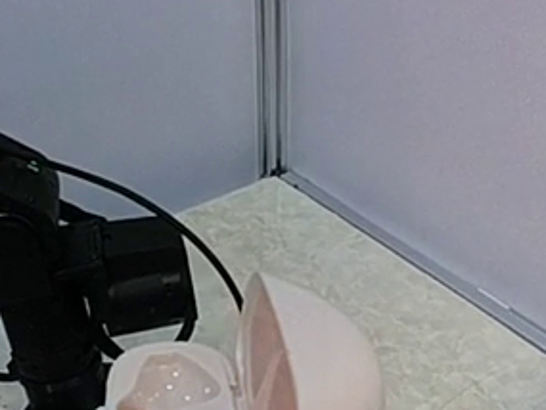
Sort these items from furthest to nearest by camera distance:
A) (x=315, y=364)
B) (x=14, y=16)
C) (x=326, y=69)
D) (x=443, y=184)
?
(x=326, y=69), (x=443, y=184), (x=14, y=16), (x=315, y=364)

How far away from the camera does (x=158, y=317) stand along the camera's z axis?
39.0cm

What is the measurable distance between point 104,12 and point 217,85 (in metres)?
0.196

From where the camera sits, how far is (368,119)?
77.8 centimetres

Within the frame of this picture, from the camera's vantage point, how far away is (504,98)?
61.1 centimetres

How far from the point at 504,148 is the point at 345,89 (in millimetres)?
234

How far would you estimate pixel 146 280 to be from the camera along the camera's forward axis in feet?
1.236

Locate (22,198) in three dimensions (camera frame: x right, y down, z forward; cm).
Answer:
(-13.3, -0.3, 32.9)

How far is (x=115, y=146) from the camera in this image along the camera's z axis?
790mm

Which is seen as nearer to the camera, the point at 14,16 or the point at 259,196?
the point at 14,16

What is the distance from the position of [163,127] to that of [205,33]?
132mm

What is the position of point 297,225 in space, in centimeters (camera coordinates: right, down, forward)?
(3.1, 2.5, 80.9)

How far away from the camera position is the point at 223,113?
0.874 metres

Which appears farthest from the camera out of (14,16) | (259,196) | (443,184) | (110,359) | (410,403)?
(259,196)

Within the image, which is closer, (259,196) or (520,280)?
(520,280)

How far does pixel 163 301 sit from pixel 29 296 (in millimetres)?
80

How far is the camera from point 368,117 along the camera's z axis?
77.6 centimetres

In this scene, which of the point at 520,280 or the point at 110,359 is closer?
the point at 110,359

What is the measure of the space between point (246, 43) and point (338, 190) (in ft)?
0.753

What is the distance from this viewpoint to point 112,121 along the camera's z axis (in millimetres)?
771

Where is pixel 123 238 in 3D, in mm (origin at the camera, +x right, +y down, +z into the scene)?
(-88, 20, 378)

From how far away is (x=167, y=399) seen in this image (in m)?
0.094

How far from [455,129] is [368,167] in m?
0.154
